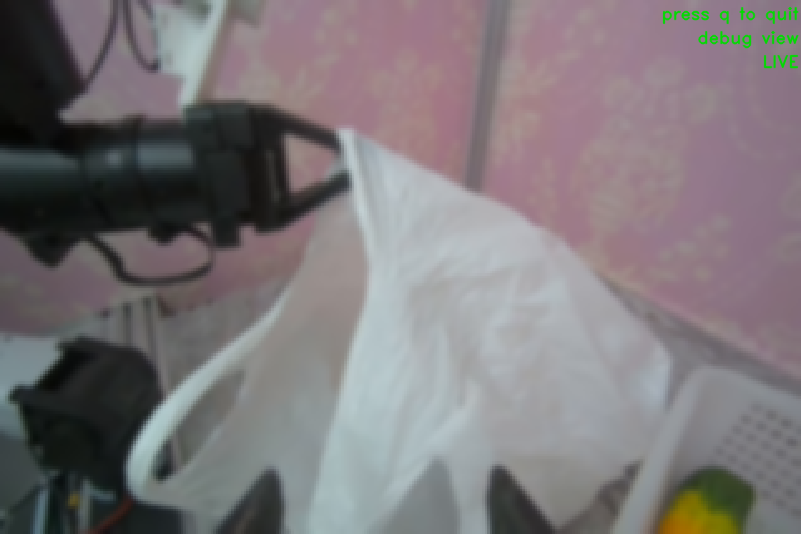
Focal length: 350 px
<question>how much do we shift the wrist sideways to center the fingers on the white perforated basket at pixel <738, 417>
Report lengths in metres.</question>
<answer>Looks like 0.348 metres to the right.</answer>
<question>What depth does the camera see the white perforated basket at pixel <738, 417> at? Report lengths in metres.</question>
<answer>Roughly 0.332 metres from the viewpoint.</answer>
